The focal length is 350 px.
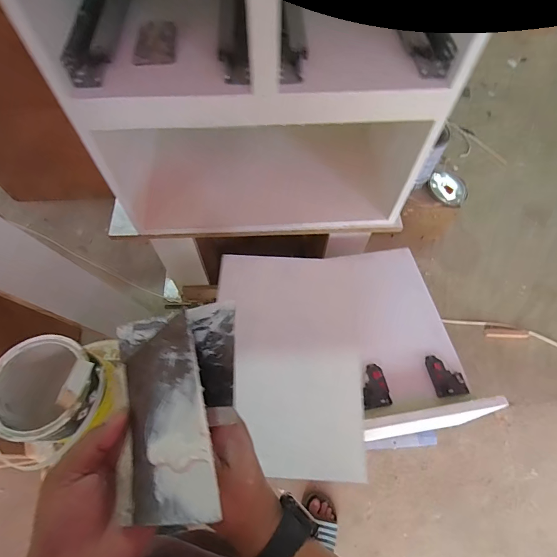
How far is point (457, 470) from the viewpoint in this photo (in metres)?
1.082

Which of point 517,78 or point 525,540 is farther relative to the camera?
point 517,78

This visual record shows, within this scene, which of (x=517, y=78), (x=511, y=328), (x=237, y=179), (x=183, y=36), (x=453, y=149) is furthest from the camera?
(x=517, y=78)

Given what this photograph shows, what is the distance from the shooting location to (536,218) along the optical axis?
155.2 centimetres

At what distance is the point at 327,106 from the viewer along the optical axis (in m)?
0.596

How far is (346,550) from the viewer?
1007 mm

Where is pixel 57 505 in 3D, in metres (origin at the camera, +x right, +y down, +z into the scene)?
(-0.150, 0.154, 0.239)

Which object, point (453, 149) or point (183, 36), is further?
point (453, 149)

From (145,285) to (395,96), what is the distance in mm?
1007

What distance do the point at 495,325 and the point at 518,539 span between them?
2.171 ft

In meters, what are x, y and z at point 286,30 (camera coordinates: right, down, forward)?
(0.015, -0.429, 0.606)

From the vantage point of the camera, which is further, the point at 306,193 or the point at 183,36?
the point at 306,193

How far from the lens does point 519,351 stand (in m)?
1.215

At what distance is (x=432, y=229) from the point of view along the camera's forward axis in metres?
1.352

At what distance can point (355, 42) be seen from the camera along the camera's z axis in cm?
59.1

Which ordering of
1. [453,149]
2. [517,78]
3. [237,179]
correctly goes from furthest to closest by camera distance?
[517,78] > [453,149] > [237,179]

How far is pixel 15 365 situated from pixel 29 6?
1.726 ft

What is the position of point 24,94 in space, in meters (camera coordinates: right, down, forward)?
(-0.905, -0.656, 1.249)

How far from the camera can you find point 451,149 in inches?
67.29

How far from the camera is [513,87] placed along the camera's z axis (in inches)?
75.15

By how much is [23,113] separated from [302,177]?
1060 mm

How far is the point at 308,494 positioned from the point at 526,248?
1.316 m

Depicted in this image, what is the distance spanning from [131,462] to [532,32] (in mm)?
2902
